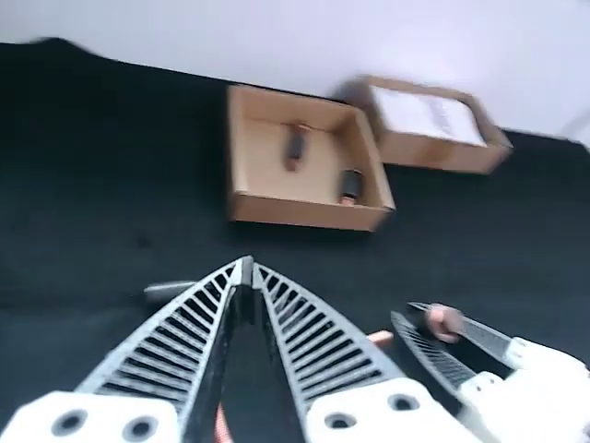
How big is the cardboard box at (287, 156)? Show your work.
True size ≈ 17.5 cm
Edges: (228, 152), (382, 164)
Size in the image = √((382 - 228)² + (164 - 152)²) = 154 px
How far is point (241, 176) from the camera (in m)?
0.40
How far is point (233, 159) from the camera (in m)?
0.41
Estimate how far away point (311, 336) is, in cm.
9.6
